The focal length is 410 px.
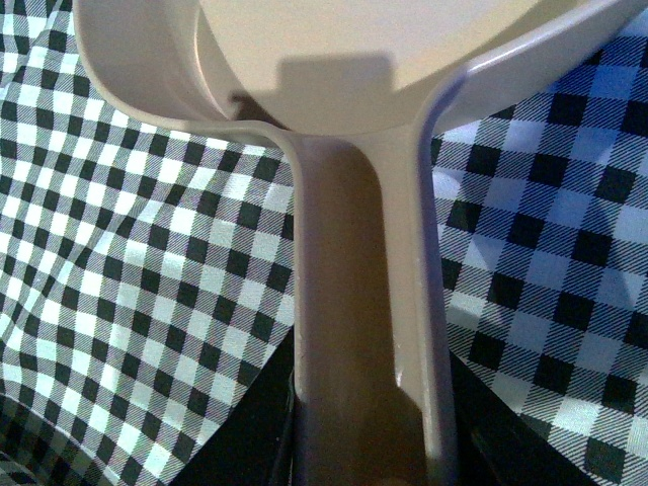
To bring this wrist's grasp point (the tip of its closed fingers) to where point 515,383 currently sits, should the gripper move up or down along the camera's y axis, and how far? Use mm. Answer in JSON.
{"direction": "down", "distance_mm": 24}

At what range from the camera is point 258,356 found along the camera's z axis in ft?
0.54

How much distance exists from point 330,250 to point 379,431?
37 millimetres

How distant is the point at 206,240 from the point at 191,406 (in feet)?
0.24

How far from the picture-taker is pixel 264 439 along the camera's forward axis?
6.4cm

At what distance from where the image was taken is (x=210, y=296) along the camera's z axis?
0.17m

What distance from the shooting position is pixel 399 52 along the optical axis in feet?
0.49

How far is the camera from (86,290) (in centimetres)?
19.8

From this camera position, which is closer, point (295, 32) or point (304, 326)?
point (304, 326)

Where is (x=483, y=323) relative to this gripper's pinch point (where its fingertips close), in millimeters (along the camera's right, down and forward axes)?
(46, 4, 36)

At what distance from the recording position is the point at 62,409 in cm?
20.6

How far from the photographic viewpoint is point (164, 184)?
18.9cm

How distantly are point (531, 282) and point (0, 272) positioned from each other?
27.1cm

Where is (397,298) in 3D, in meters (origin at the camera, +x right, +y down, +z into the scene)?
(0.015, 0.010, 0.081)

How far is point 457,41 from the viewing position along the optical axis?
0.469 ft

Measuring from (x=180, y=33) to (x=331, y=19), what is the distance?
7.5cm

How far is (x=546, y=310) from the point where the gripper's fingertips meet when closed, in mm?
71

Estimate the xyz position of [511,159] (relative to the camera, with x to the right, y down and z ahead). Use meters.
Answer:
(0.064, -0.030, 0.138)

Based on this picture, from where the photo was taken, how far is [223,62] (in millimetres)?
182

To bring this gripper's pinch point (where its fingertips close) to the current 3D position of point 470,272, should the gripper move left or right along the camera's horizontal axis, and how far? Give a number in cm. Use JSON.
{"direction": "right", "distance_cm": 4.2}

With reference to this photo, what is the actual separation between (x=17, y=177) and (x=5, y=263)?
0.162 ft

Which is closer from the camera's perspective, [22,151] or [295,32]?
[295,32]

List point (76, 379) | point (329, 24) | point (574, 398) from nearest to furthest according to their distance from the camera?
point (574, 398), point (329, 24), point (76, 379)

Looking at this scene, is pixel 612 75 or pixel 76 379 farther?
pixel 76 379

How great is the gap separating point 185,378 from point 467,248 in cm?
13.1

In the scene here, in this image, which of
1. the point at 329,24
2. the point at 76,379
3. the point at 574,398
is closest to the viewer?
the point at 574,398

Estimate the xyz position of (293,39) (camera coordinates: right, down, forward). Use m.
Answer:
(-0.013, -0.087, 0.168)
